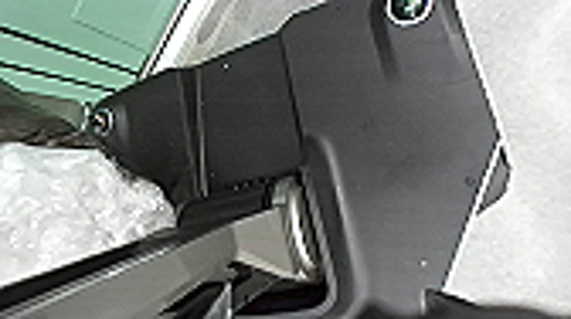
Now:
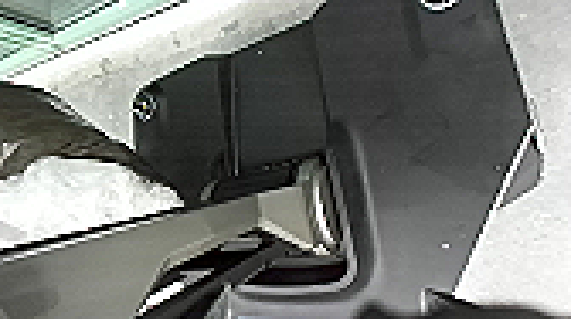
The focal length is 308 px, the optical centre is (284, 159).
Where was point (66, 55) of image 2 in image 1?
hidden
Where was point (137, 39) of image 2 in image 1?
hidden
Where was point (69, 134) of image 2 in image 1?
[34, 122]
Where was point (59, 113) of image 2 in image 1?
[19, 103]
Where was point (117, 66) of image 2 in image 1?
hidden
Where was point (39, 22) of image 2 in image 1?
out of view
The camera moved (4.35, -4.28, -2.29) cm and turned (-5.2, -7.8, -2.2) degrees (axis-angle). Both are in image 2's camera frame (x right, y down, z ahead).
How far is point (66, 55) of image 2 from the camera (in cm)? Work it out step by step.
Same point in image 1: hidden, so can't triangulate
Depth ~ 116.6 cm
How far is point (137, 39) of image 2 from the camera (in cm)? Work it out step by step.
Same point in image 1: hidden, so can't triangulate
Depth ~ 99.5 cm
